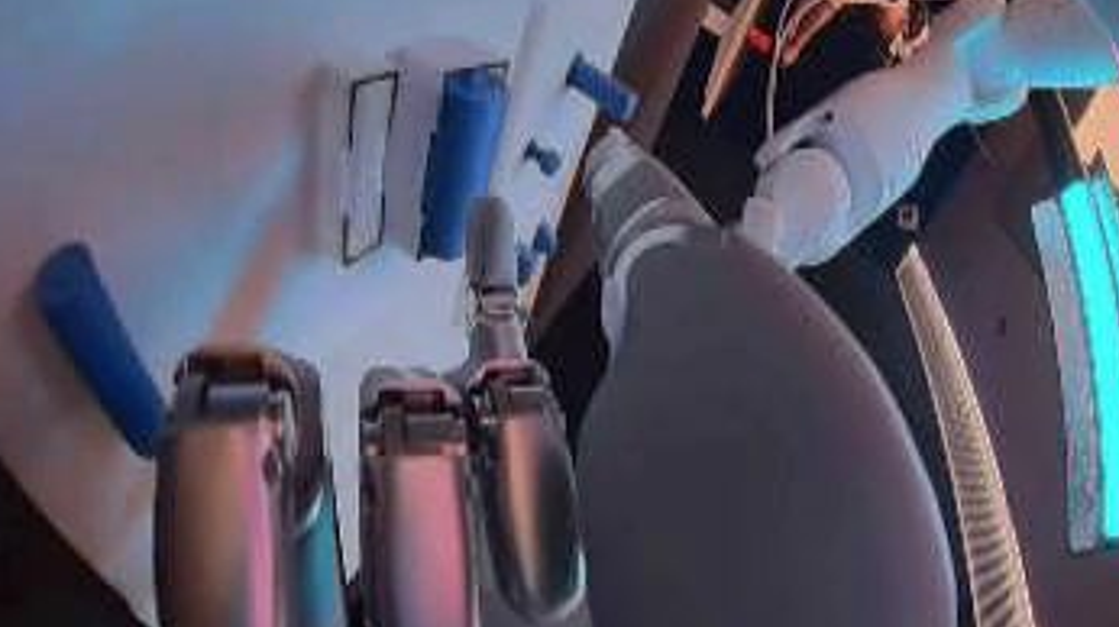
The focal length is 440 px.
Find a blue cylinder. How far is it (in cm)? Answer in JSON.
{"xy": [470, 117], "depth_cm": 13.9}
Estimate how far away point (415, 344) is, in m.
0.240
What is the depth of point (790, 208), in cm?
36.9
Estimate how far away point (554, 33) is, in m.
0.215
